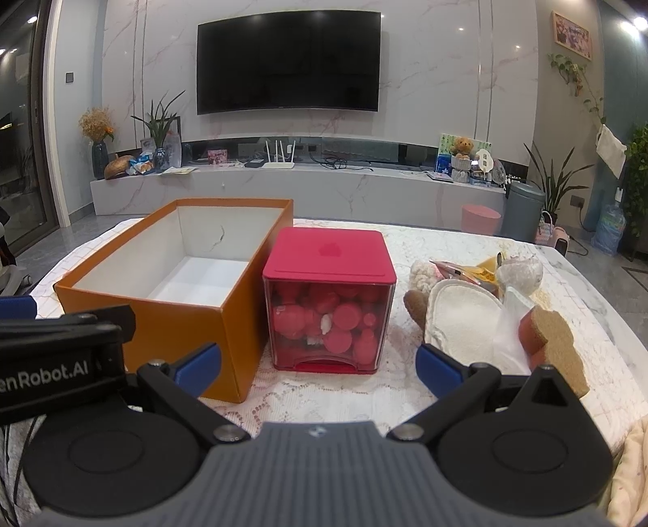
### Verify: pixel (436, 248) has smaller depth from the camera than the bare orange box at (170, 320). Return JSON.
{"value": false}

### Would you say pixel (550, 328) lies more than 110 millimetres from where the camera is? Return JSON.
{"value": true}

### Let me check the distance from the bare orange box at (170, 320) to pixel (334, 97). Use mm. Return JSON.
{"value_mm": 1739}

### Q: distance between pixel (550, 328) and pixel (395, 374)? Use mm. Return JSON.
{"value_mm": 195}

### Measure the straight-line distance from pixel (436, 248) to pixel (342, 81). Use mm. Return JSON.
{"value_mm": 1426}

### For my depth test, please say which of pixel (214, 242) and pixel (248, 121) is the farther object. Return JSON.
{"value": "pixel (248, 121)"}

